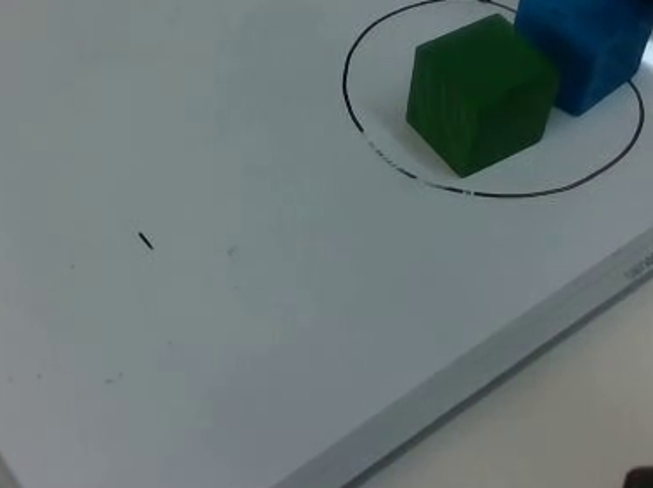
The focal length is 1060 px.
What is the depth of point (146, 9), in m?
0.611
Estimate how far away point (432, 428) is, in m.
0.433
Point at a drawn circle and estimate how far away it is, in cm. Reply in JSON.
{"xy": [473, 186], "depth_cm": 51.6}
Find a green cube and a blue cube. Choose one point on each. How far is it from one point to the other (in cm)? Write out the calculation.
Green cube: pixel (482, 85), depth: about 48.7 cm
Blue cube: pixel (586, 16), depth: about 51.3 cm
Offset across the image: about 6.6 cm
Depth offset = 51.3 - 48.7 = 2.6 cm
Straight-line distance = sqrt(offset across the image^2 + depth offset^2) = sqrt(6.6^2 + 2.6^2) = 7.1 cm
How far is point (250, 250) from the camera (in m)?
0.493
